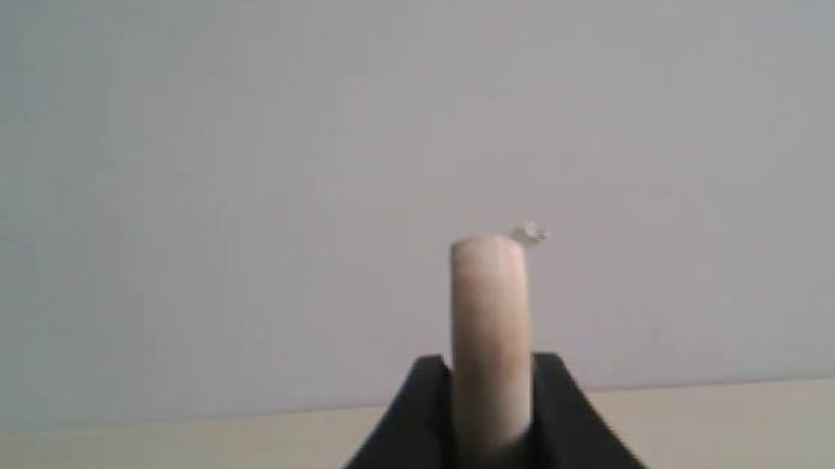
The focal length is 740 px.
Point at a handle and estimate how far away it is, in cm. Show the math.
Location: (491, 320)
Edge pixels: (453, 420), (531, 419)
Apparent size = √((531 − 453)² + (420 − 419)²) = 78 px
Real size ≈ 1.0 cm
Distance from the camera = focal length × real size / apparent size = 740 × 1.0 / 78 = 9.5 cm
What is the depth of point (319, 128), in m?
0.469
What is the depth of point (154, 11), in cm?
44.0
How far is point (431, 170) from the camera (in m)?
0.480
